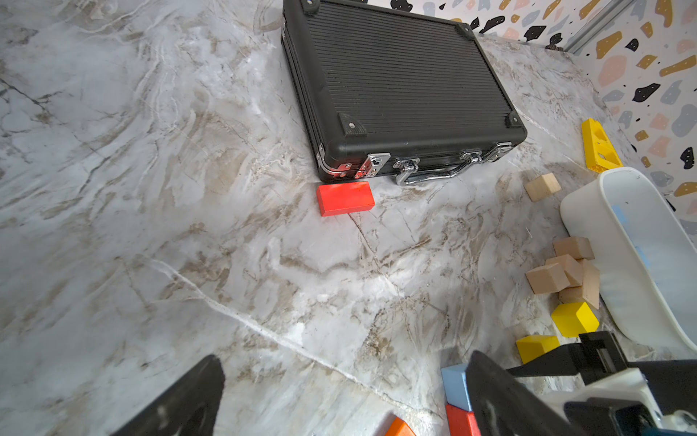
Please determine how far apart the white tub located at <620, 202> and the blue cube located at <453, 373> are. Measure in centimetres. 45.2
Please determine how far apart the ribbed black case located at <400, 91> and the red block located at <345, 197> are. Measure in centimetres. 13.2
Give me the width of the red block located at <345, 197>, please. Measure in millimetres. 32
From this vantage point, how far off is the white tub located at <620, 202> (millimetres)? 424
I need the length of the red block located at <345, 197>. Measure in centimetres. 6.2
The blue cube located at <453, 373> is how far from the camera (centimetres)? 23.6
